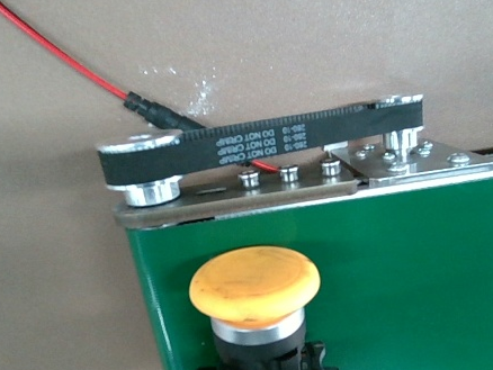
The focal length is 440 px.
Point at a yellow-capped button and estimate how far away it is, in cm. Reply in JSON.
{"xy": [256, 286], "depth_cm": 12.3}
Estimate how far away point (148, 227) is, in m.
0.142
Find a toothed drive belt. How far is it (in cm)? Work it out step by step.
Location: (269, 142)
Opposite edges: (102, 170), (421, 102)
Apparent span = sqrt((421 - 102)^2 + (170 - 102)^2) = 326 px
True span ≈ 12.2 cm
Depth = focal length * true span / apparent span = 440 * 12.2 / 326 = 16.5 cm
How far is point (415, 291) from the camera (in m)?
0.167
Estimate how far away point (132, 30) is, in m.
0.181
